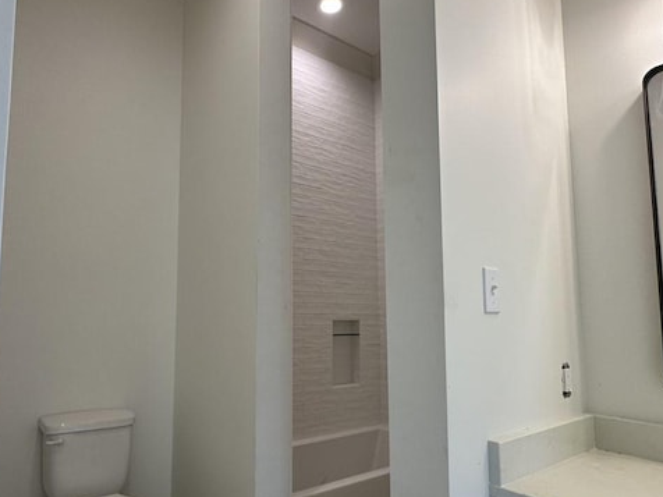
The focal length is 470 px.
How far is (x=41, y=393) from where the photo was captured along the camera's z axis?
6.26 ft

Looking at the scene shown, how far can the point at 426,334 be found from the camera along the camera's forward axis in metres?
1.08

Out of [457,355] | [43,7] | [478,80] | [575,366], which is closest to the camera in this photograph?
[457,355]

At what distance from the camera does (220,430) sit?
189 centimetres

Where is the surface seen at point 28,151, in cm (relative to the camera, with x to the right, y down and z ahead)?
(-134, -43, 199)

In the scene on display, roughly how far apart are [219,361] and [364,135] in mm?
1984

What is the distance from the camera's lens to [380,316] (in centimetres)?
319

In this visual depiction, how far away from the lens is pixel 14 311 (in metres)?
1.88

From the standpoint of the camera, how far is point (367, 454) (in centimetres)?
289

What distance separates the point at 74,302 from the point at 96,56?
1.21m

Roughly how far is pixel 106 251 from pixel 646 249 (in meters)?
2.13

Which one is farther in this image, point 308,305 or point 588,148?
point 308,305

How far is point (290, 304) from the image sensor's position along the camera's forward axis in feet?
6.11

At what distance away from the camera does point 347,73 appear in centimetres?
326

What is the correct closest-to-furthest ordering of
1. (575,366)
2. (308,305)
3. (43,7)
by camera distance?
(575,366) < (43,7) < (308,305)

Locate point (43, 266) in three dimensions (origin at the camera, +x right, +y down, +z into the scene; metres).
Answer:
(-1.28, 0.08, 1.98)

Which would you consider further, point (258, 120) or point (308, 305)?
point (308, 305)

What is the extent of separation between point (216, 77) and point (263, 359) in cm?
134

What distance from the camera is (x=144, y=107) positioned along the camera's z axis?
7.82 ft

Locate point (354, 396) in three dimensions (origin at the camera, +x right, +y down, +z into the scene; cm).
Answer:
(14, 93, 294)

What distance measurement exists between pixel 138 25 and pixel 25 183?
1032 mm

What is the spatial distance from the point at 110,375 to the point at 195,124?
1.29 m

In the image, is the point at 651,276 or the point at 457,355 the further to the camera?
the point at 651,276
